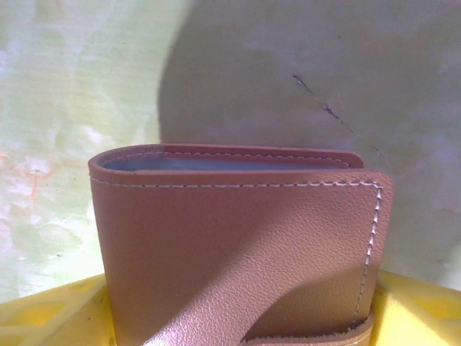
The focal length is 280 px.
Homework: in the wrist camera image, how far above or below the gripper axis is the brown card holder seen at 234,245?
up 31 millimetres
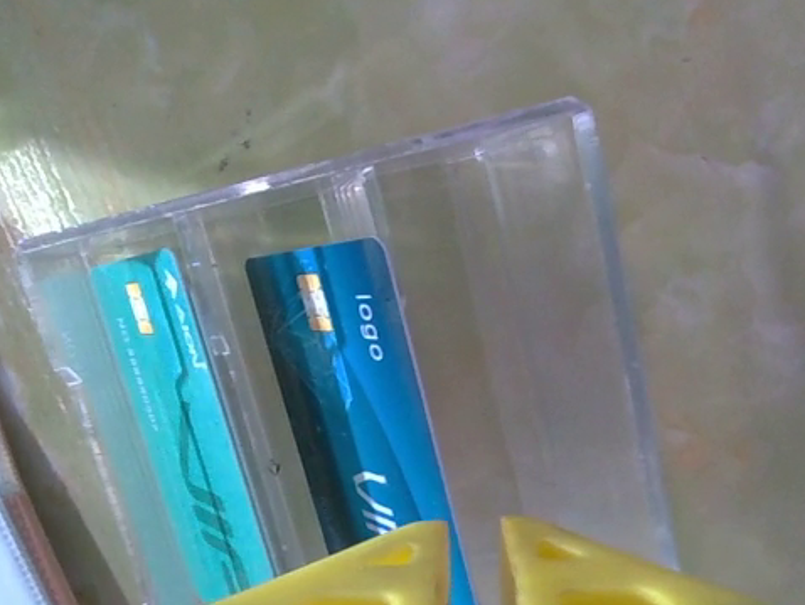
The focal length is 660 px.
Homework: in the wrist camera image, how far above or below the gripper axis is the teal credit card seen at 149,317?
up 13 millimetres
